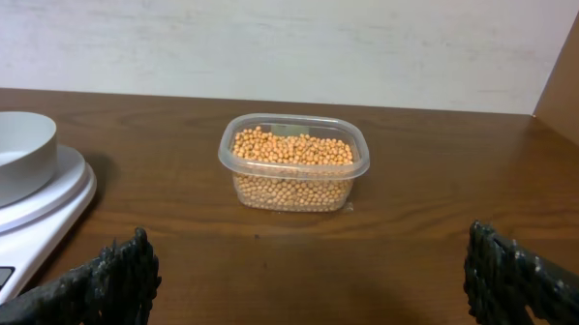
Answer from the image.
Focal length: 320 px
Is the gap between the fingertips and the white scale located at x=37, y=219 smaller than 20 centimetres? Yes or no?
Answer: no
Is the gap between the fingertips and the bowl located at x=26, y=128 smaller than 18 centimetres? Yes or no?
Answer: no
